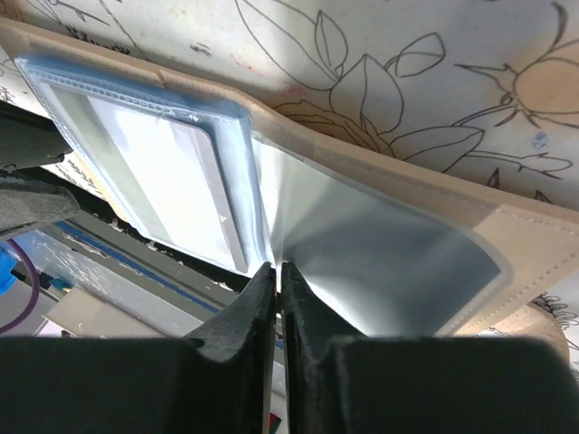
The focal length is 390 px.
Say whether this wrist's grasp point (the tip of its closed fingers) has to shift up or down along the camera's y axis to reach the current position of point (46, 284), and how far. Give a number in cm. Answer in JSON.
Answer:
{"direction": "down", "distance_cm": 10.2}

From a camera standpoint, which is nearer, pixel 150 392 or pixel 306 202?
pixel 150 392

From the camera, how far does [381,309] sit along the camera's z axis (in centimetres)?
12.7

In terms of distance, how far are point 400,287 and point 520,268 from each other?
0.109 feet

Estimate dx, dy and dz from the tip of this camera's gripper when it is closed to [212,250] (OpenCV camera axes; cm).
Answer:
(-2.6, -0.7, 0.6)

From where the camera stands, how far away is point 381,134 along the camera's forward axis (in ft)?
0.275

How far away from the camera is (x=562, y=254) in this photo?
0.080 metres

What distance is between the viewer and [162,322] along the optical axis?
1.539 ft

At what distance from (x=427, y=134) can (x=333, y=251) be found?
0.155 feet

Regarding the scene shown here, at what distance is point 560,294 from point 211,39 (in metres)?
0.104

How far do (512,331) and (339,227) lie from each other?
0.193 feet

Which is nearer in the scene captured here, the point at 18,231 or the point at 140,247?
the point at 18,231

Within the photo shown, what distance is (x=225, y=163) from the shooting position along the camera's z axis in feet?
0.340

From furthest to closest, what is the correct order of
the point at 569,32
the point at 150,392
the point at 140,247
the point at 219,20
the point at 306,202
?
the point at 140,247
the point at 306,202
the point at 219,20
the point at 569,32
the point at 150,392

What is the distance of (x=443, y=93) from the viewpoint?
70 millimetres

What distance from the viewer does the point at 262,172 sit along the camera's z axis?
10.1cm

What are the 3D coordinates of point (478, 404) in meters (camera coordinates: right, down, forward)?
(0.015, 0.015, 0.031)

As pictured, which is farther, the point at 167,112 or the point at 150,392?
the point at 167,112

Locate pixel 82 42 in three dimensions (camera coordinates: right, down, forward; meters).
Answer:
(-0.054, -0.045, 0.100)

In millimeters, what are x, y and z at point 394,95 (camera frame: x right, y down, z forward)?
(20, -23, 75)

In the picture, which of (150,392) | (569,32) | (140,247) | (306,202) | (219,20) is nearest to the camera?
(150,392)

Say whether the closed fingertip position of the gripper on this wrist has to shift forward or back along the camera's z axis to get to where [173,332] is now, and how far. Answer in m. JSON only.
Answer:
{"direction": "forward", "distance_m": 0.366}

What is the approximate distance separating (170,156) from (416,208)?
0.225 feet

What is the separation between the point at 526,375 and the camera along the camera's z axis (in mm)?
32

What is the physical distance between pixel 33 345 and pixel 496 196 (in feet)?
0.259

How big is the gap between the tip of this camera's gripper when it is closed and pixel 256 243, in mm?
20

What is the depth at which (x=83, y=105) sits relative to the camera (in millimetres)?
109
